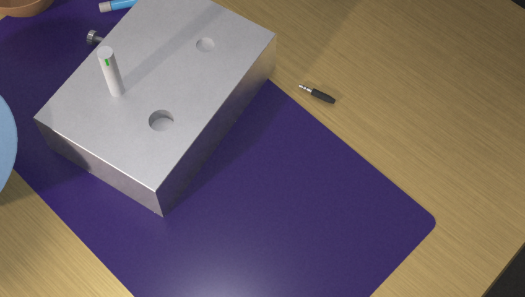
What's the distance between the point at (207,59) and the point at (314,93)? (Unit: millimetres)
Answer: 108
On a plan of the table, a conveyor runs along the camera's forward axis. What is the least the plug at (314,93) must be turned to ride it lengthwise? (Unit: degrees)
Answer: 61
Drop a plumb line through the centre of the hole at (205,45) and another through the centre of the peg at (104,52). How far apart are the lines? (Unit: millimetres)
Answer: 86
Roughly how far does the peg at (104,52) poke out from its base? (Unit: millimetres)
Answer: 56
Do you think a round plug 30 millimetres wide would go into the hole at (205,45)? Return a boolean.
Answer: False
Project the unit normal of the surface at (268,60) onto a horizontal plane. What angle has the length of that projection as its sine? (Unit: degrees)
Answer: 90
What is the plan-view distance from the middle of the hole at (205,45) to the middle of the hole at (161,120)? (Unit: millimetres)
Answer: 83
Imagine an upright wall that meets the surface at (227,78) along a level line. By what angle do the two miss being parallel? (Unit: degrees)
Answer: 90
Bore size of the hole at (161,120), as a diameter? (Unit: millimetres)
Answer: 21
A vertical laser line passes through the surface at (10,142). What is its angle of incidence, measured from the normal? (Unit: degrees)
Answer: 58
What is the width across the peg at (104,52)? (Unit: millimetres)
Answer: 13
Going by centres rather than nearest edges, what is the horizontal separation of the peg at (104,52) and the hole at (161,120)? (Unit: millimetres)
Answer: 48
